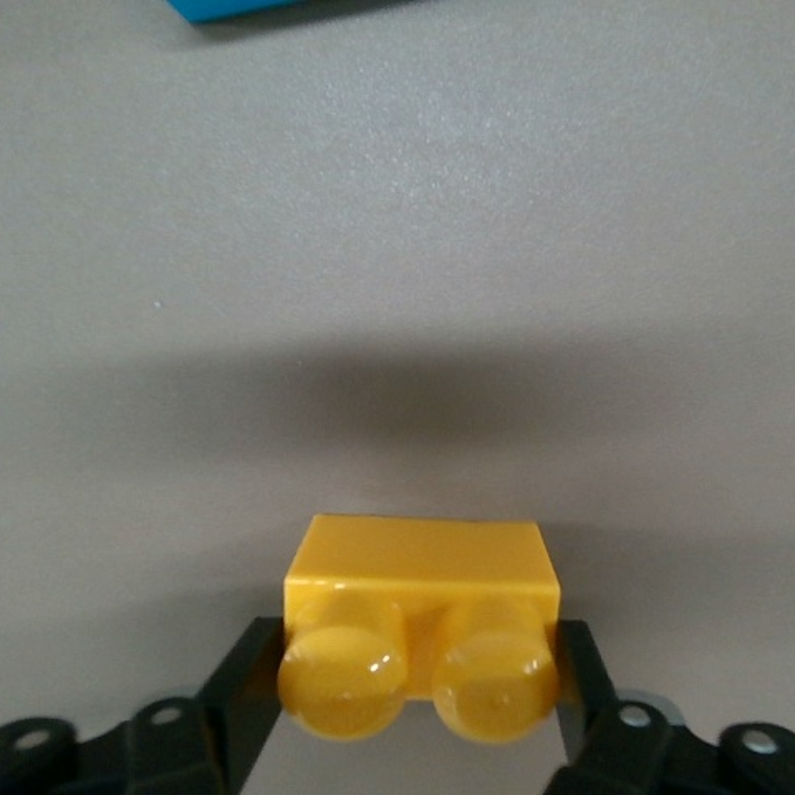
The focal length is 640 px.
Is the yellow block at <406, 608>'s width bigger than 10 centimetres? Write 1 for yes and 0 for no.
0
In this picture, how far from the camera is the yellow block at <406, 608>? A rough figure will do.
~0.15 metres.
